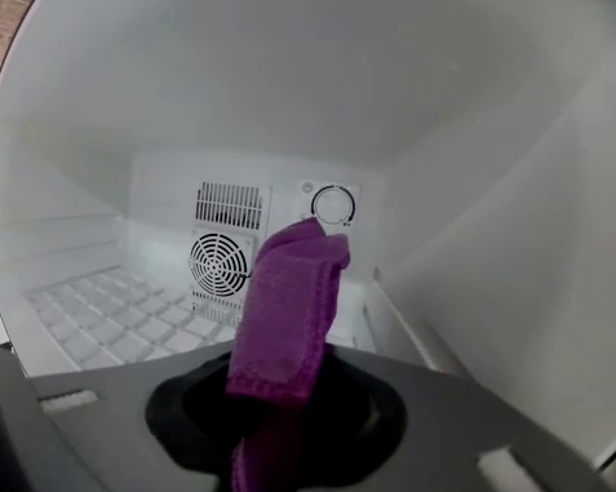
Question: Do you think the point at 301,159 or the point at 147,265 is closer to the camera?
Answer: The point at 301,159

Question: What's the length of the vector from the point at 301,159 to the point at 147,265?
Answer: 26.4 centimetres

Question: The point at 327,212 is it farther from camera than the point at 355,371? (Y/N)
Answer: Y

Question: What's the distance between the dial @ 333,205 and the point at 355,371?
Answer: 15.3 centimetres

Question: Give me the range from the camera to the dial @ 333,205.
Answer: 19.4 centimetres

